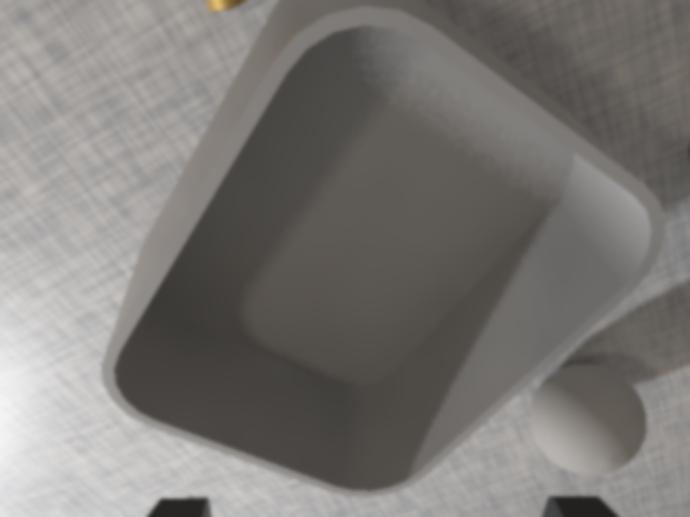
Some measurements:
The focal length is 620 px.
Depth comparison of the ball seen at (587, 418) and the point at (353, 45): the farther is the ball seen at (587, 418).
The bin seen at (372, 245) appears at a camera distance of 0.29 m.
The depth of the point at (382, 266) exceeds that of the point at (203, 431) by 0.04 m.
Of the point at (256, 26) and the point at (340, 505), the more distant from the viewpoint is the point at (340, 505).
